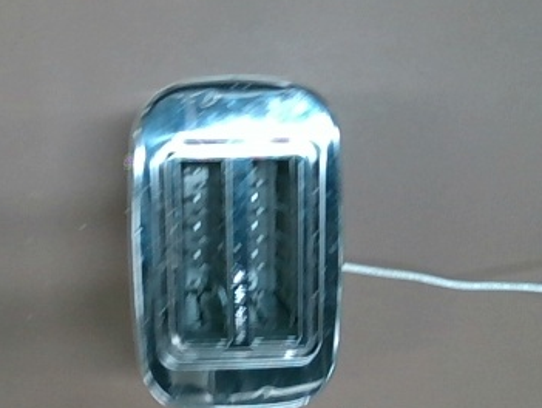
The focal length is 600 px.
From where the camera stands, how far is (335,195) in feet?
1.474

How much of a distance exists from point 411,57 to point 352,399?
0.366 metres

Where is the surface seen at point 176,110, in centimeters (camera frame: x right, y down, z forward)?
(-6.7, -6.6, 41.8)

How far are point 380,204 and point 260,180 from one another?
165mm

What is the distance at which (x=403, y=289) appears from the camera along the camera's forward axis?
654 mm

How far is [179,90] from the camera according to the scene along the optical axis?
0.419 metres

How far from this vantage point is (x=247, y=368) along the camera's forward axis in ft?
1.456

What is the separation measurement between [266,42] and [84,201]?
244mm

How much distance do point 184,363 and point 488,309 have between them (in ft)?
1.239

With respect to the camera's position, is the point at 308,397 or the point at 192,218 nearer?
the point at 308,397

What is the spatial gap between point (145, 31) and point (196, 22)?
0.169 ft

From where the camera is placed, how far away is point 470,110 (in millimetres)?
645

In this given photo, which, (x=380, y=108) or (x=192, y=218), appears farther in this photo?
(x=380, y=108)

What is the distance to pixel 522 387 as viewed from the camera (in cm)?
68.8

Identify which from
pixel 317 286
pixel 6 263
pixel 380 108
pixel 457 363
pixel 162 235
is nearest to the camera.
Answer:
pixel 162 235

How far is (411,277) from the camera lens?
653 millimetres

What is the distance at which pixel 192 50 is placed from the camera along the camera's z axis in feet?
1.944

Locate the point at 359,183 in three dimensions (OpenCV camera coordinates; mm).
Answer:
(89, -21, 634)

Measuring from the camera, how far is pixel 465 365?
67.5cm

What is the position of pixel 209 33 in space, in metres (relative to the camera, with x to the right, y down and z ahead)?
(-0.062, -0.170, 0.593)

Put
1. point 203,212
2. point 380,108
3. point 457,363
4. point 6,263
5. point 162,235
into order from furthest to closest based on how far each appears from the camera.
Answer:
point 457,363, point 380,108, point 6,263, point 203,212, point 162,235

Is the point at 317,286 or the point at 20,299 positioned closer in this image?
the point at 317,286

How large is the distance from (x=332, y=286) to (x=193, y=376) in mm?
123
